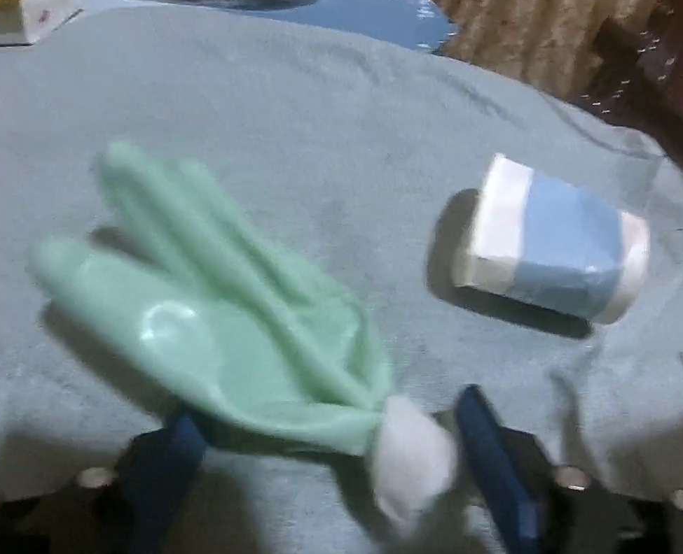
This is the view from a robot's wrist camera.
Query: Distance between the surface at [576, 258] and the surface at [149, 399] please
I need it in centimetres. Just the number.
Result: 15.3
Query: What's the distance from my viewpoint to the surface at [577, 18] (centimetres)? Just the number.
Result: 144.4
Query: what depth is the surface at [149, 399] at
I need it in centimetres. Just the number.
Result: 11.6
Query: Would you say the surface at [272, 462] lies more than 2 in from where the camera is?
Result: yes
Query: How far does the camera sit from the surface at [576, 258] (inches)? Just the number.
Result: 5.6
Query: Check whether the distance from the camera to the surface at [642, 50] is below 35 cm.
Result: no
